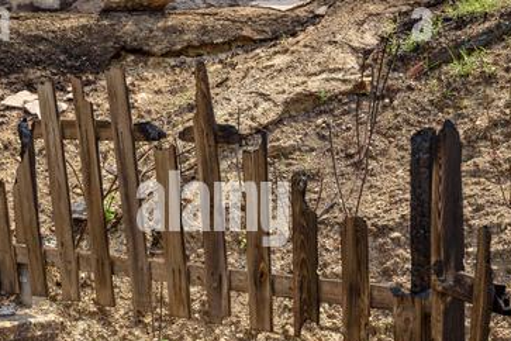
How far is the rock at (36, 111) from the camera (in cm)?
677.0
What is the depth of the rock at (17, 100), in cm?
683.6
